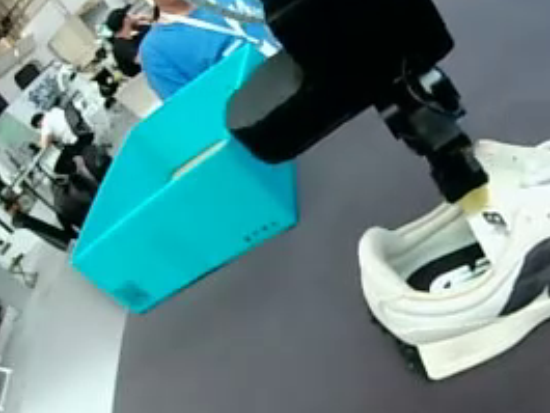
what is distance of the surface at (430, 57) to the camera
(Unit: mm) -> 182 mm
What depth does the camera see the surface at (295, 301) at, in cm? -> 45.3 cm
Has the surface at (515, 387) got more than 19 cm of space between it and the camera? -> Yes
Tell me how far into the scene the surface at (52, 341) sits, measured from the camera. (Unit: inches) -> 121.3 in
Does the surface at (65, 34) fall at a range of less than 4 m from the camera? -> No
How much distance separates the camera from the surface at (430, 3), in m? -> 0.169 m
